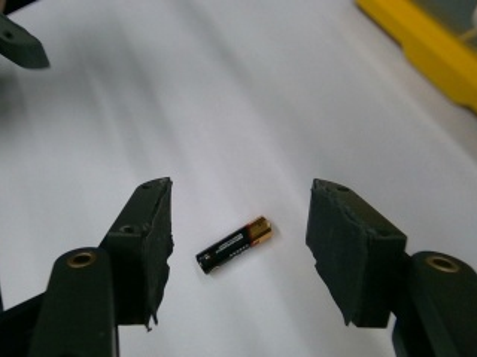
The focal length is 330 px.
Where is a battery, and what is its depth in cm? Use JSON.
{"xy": [254, 234], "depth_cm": 19.3}
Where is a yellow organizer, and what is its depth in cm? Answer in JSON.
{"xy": [464, 63], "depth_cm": 20.1}
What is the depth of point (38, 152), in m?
0.268
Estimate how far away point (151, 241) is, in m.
0.071
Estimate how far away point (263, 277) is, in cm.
19.5
